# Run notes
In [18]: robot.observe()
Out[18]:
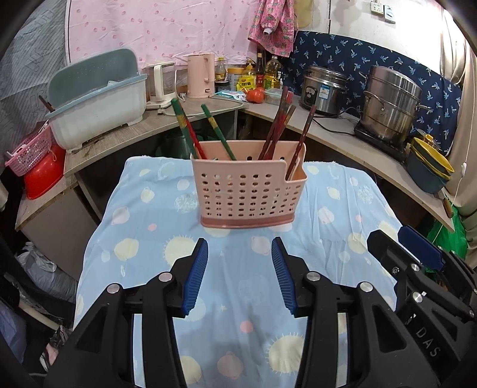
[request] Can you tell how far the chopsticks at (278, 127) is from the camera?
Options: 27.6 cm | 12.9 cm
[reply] 27.6 cm
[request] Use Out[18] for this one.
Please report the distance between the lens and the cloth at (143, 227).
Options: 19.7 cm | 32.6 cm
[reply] 32.6 cm
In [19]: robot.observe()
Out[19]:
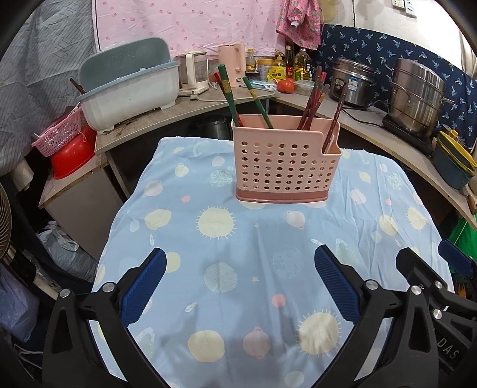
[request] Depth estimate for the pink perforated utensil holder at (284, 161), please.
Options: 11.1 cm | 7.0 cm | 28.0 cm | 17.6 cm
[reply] 28.0 cm
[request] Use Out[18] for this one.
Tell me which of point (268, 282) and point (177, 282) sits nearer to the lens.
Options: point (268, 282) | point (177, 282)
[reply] point (177, 282)
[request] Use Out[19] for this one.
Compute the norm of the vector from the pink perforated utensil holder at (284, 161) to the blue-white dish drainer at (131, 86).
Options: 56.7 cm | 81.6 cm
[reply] 56.7 cm
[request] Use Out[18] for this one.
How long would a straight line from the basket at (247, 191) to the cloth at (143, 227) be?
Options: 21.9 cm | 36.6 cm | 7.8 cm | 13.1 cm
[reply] 21.9 cm
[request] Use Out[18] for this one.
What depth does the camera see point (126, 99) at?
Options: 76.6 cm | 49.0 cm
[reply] 49.0 cm
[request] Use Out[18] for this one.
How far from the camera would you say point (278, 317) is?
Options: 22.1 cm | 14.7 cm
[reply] 22.1 cm
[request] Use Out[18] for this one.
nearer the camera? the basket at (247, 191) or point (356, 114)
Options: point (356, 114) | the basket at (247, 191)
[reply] the basket at (247, 191)
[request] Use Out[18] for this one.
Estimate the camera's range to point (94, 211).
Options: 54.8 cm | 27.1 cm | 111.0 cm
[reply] 54.8 cm
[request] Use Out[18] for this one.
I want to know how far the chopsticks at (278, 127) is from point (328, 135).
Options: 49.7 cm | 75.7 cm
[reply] 49.7 cm
